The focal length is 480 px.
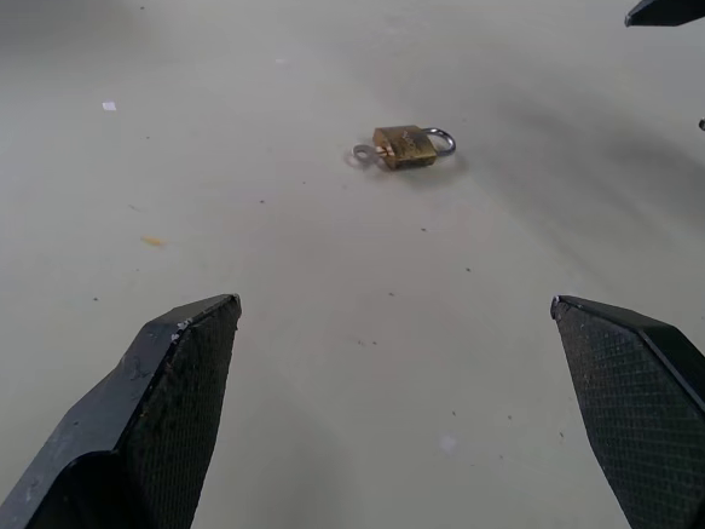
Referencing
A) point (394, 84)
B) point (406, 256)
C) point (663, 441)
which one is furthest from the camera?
point (394, 84)

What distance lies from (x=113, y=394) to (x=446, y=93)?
24.7cm

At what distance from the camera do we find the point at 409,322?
16.7cm

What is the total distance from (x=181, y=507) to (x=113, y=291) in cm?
9.8

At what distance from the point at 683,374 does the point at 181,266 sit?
0.460 feet

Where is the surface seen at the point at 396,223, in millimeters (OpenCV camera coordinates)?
(18, -17, 198)

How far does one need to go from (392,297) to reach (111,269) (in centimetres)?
9.5

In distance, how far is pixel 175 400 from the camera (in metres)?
0.07

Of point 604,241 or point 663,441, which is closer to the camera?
point 663,441

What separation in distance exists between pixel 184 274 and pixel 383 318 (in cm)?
6.9

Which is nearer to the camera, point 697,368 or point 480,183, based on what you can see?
point 697,368

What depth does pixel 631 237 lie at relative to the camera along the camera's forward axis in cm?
23.1

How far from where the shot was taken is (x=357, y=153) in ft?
0.72

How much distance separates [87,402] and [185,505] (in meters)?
0.02

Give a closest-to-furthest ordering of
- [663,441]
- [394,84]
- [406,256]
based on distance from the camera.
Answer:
[663,441] < [406,256] < [394,84]

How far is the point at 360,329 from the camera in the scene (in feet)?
0.52

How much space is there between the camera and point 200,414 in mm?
76

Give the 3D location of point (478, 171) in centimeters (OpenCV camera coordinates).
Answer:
(6.1, -4.5, 23.2)

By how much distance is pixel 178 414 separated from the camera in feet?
0.23

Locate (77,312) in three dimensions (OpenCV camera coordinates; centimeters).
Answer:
(-8.2, 1.4, 14.1)

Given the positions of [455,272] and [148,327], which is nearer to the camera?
[148,327]

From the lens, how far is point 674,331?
0.241 feet

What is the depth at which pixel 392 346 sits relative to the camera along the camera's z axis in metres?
0.16
